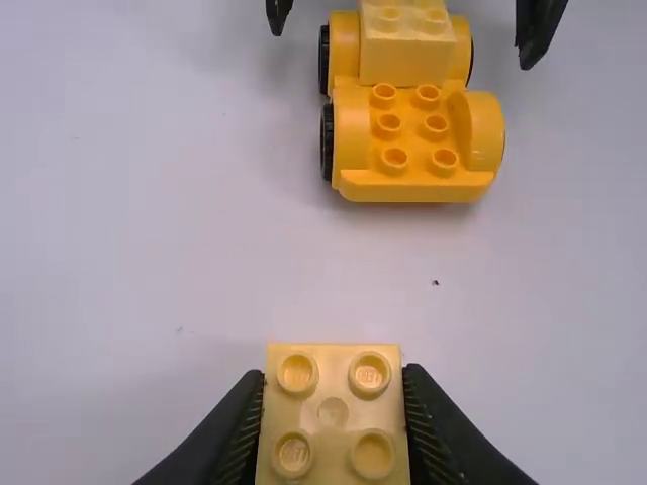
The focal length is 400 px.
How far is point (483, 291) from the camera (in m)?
0.128
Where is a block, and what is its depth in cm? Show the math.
Location: (334, 428)
Edges: (263, 414), (403, 414)
Size in the image = 403 - 263 = 140 px
Actual size ≈ 3.0 cm
Depth = focal length * actual size / size in the image = 400 * 3.0 / 140 = 8.6 cm
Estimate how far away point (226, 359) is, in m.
0.112
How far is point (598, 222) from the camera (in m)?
0.146
